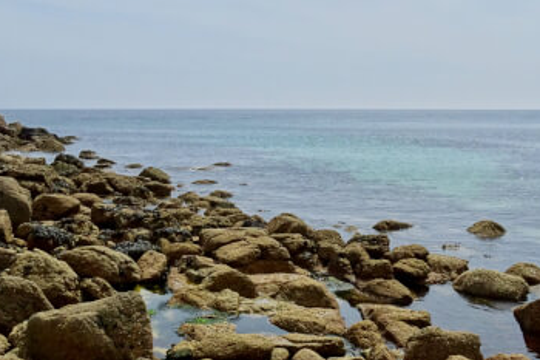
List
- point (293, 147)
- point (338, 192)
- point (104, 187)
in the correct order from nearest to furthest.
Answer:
1. point (104, 187)
2. point (338, 192)
3. point (293, 147)

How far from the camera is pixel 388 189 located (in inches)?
1451

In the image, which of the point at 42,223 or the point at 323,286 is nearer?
the point at 323,286

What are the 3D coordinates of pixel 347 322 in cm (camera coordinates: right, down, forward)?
(163, 296, 1381)

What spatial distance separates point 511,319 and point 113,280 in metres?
8.71

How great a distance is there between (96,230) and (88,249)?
228 inches

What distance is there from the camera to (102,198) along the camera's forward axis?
96.9 feet

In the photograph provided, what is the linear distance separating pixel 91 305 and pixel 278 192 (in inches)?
1051

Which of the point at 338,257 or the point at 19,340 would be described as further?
the point at 338,257

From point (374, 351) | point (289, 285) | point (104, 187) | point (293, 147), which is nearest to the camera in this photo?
point (374, 351)

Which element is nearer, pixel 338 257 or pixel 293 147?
pixel 338 257

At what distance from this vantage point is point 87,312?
29.4ft

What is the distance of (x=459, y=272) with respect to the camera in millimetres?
17769

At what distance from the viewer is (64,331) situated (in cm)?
876

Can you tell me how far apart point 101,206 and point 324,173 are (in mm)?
25231

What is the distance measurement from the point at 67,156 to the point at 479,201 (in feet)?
84.6

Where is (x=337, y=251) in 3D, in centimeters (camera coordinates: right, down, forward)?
(190, 200, 1855)

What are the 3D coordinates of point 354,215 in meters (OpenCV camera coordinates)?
(3.58, 1.49, 27.79)

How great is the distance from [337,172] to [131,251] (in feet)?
102

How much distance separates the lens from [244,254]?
56.5 feet

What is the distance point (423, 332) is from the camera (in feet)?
36.6

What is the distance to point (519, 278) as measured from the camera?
53.0 ft

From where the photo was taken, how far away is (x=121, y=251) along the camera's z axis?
17.1 metres
